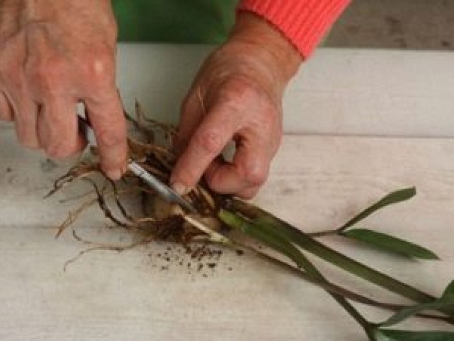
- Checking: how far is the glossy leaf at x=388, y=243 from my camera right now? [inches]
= 36.5
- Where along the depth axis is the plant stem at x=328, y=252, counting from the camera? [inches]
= 36.3
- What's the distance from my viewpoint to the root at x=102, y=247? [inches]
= 36.7
